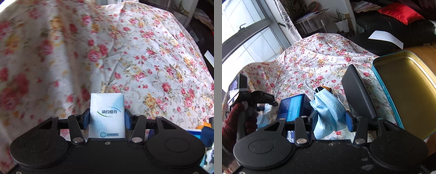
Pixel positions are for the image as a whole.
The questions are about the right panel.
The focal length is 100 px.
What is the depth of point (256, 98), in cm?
21.0
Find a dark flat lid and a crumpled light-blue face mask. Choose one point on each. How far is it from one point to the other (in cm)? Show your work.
Dark flat lid: at (358, 91), depth ~ 21.2 cm
Crumpled light-blue face mask: at (327, 111), depth ~ 12.8 cm
Offset in the image plane ~ 6.7 cm
Depth offset = 21.2 - 12.8 = 8.4 cm
Distance = sqrt(offset in the image plane**2 + depth offset**2) = sqrt(6.7**2 + 8.4**2) = 10.7 cm
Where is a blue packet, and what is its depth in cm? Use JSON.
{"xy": [292, 107], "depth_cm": 24.2}
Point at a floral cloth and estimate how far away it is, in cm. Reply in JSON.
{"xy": [322, 60], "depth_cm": 43.0}
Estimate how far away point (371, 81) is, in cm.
28.9
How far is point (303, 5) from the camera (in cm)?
79.1
